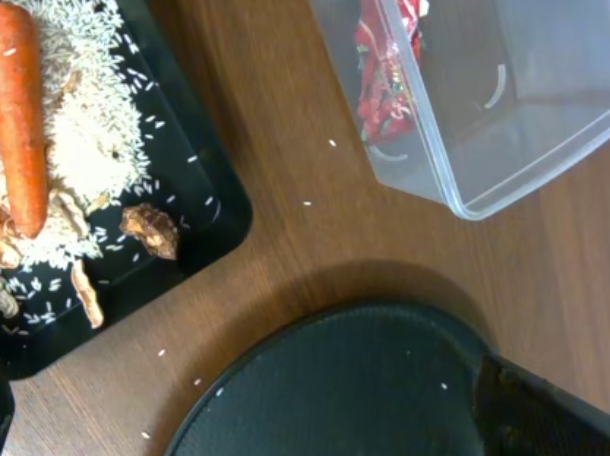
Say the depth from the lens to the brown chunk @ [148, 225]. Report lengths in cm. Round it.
31

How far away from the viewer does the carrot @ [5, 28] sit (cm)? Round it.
25

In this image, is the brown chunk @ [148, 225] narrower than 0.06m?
Yes

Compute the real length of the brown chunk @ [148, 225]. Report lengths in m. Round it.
0.04

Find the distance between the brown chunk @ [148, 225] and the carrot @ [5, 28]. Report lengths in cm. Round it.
14

